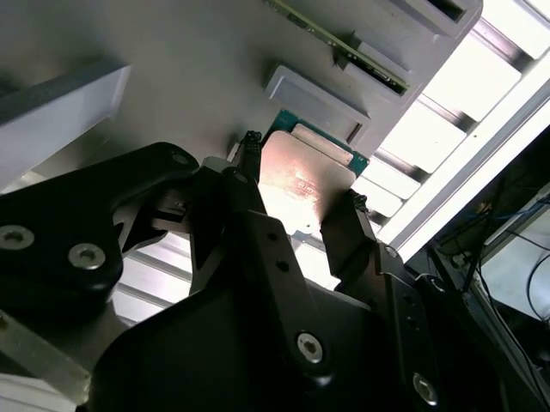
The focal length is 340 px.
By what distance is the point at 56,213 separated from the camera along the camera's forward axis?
7.0cm

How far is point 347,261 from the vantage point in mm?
134

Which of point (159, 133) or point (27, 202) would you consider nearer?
point (27, 202)

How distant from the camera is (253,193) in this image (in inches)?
4.20

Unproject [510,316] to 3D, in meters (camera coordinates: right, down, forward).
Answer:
(1.011, 0.479, 1.440)

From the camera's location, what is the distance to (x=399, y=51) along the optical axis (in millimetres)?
171

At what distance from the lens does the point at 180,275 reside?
27.1 cm

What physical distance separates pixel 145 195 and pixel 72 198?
0.069 ft

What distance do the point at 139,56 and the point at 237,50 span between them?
0.052 m

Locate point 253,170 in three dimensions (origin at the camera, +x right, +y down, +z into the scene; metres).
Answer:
(-0.007, -0.012, 0.124)

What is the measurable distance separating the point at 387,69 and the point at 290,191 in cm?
7.2

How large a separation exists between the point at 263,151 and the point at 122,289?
20.7 centimetres

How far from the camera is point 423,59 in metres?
0.173

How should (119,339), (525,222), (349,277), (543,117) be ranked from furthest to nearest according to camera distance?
(525,222) > (543,117) > (349,277) > (119,339)

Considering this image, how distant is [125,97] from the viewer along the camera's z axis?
188mm

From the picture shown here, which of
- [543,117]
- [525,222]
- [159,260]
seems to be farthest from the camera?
[525,222]

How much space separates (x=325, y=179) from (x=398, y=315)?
2.90 inches

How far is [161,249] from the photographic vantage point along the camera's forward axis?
255 millimetres

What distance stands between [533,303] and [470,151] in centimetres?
143.8

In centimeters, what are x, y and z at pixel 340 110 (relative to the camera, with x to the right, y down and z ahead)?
(3.5, -4.9, 17.8)

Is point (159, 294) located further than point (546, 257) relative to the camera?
No

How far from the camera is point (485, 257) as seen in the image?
3.796ft

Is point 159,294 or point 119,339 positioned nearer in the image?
point 119,339
